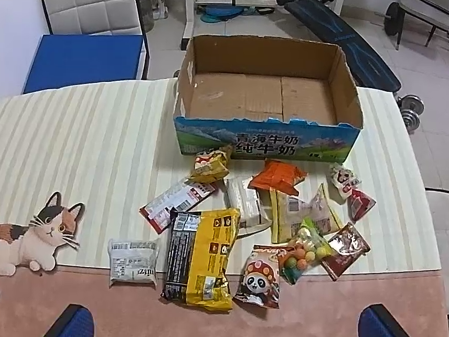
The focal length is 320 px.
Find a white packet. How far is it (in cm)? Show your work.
Position in the image: (134, 261)
Endpoints: (133, 241), (133, 283)
Apparent size = 283 - 241 = 42 px
True size ~ 7.1 cm
Distance = focal length * true size / apparent size = 320 * 7.1 / 42 = 54.1 cm
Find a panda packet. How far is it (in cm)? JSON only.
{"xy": [258, 283], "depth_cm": 48.8}
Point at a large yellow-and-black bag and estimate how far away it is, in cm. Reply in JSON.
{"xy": [202, 257], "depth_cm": 50.4}
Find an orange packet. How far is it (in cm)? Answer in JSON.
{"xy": [276, 177], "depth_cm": 55.1}
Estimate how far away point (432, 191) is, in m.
0.893
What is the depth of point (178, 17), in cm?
199.1
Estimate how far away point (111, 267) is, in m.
0.513
